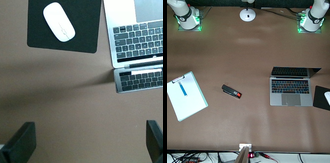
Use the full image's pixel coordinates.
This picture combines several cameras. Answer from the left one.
Query: With 33 inches more along my pointing direction, would I still be short of the silver-grey laptop located at [160, 30]?
A: No
B: Yes
Result: A
Query: Vertical misalignment, gripper frame, to the silver-grey laptop located at [160, 30]: how much and which way?
A: up 3.8 inches
B: down 3.8 inches
Result: A
Query: The gripper must shift which way to line up with the silver-grey laptop located at [160, 30], left or right?
A: right
B: left
Result: A
